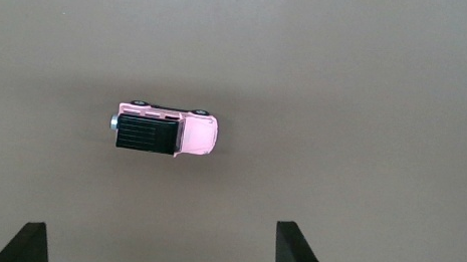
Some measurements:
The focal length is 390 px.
[request] Hey, is the pink jeep toy near (147, 127) within 21 in of your fingertips right now?
(A) No (B) Yes
[reply] (B) Yes
